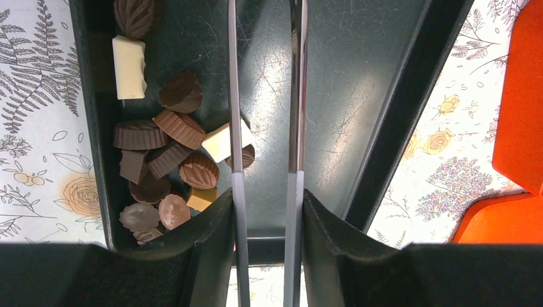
Which direction, left or right, aligns the end effector with the white chocolate located at x=129, y=48?
Answer:
left
fingertips to the white chocolate located at x=129, y=48, forward component along the gripper's axis only? Report lengths in centimeters.
Answer:
approximately 7.0 cm
